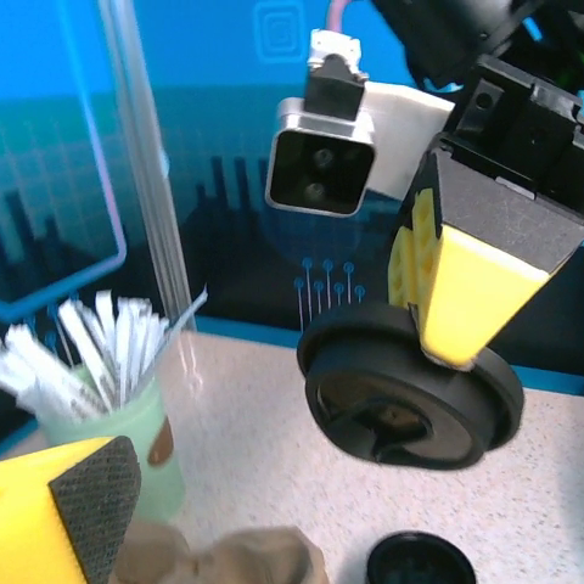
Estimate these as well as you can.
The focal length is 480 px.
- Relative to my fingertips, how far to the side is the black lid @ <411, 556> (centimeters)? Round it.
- right: 4 cm
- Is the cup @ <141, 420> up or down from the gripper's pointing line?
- down
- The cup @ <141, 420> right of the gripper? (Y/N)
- N
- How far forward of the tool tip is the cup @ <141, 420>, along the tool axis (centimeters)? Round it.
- 27 cm
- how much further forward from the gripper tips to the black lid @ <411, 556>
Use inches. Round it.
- 8 in
